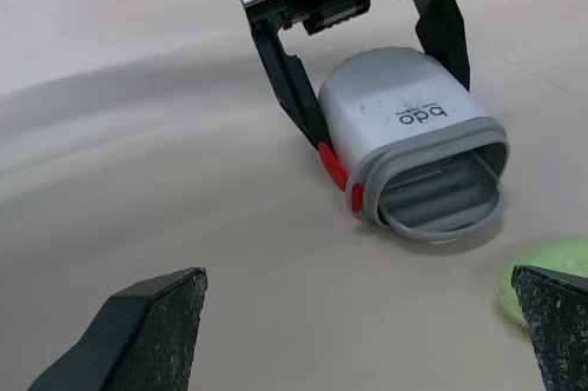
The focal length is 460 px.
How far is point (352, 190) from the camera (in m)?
0.191
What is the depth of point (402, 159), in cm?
18.1
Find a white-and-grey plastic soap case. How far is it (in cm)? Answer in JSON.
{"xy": [423, 153], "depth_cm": 18.2}
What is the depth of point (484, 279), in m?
0.179
